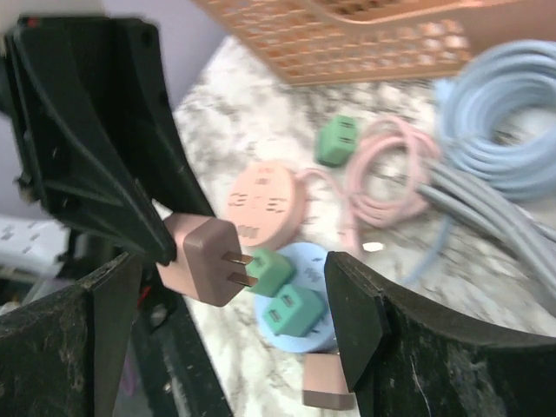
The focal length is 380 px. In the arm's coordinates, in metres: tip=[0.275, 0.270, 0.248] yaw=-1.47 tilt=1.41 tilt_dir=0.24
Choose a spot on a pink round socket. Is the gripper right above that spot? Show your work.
Pink round socket: pixel (268, 199)
Where the gripper would land: (428, 332)
Offset right in the picture ≈ -0.136 m
Offset up in the picture ≈ 0.163 m
Picture right, in the arm's axes = (cos(yaw), sin(yaw)) = (cos(-1.47), sin(-1.47)) = (0.101, -0.995)
Picture up, in the arm's axes = (-sin(yaw), cos(yaw)) = (0.995, 0.101)
Move = offset right · picture right + offset up · picture up = -0.136 · (0.101, -0.995) + 0.163 · (0.995, 0.101) = (0.148, 0.152) m
Goal = tip + move = (0.275, 0.270) + (0.148, 0.152) = (0.423, 0.422) m
Distance to move = √(0.148² + 0.152²) = 0.212 m
Lined up (within 0.02 m)? 0.212 ≥ 0.02, so no
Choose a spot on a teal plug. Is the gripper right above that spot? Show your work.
Teal plug: pixel (295, 310)
Where the gripper would land: (428, 332)
Offset right in the picture ≈ -0.081 m
Offset up in the picture ≈ 0.019 m
Picture right, in the arm's axes = (cos(yaw), sin(yaw)) = (cos(-1.47), sin(-1.47)) = (0.101, -0.995)
Picture up, in the arm's axes = (-sin(yaw), cos(yaw)) = (0.995, 0.101)
Move = offset right · picture right + offset up · picture up = -0.081 · (0.101, -0.995) + 0.019 · (0.995, 0.101) = (0.011, 0.083) m
Goal = tip + move = (0.275, 0.270) + (0.011, 0.083) = (0.286, 0.353) m
Distance to move = √(0.011² + 0.083²) = 0.084 m
Lined up (within 0.02 m)? 0.084 ≥ 0.02, so no
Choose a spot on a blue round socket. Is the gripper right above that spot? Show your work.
Blue round socket: pixel (306, 254)
Where the gripper would land: (428, 332)
Offset right in the picture ≈ -0.093 m
Offset up in the picture ≈ 0.084 m
Picture right, in the arm's axes = (cos(yaw), sin(yaw)) = (cos(-1.47), sin(-1.47)) = (0.101, -0.995)
Picture up, in the arm's axes = (-sin(yaw), cos(yaw)) = (0.995, 0.101)
Move = offset right · picture right + offset up · picture up = -0.093 · (0.101, -0.995) + 0.084 · (0.995, 0.101) = (0.074, 0.101) m
Goal = tip + move = (0.275, 0.270) + (0.074, 0.101) = (0.349, 0.371) m
Distance to move = √(0.074² + 0.101²) = 0.125 m
Lined up (within 0.02 m)? 0.125 ≥ 0.02, so no
